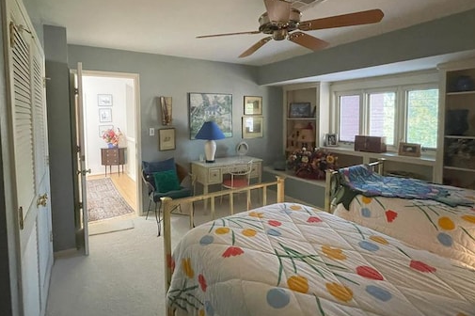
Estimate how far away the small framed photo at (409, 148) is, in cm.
325.5
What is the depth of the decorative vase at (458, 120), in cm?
272.3
